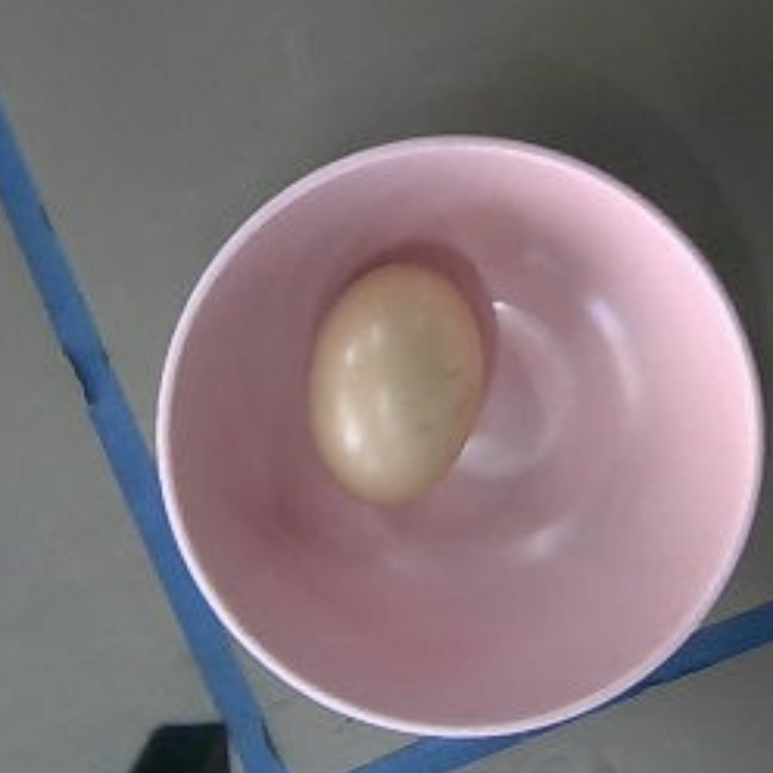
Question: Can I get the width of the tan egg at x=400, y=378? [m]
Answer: 0.044

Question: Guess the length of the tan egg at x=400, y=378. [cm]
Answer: 6.2

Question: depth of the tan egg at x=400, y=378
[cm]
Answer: 34.9

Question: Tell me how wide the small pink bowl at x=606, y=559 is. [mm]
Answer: 134

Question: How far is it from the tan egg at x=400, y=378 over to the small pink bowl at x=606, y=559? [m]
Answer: 0.067

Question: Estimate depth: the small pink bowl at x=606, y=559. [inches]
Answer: 13.9

